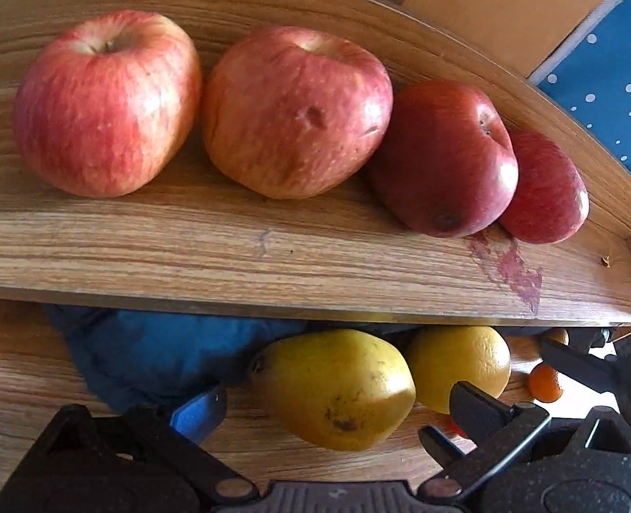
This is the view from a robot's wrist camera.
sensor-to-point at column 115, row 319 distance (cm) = 10.8
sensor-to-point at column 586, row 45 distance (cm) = 13.3
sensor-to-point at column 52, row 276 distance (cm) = 9.0
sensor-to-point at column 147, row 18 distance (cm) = 8.4
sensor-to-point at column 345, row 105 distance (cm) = 9.7
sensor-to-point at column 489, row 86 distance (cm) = 15.4
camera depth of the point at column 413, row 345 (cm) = 16.8
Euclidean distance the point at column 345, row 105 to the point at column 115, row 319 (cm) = 10.1
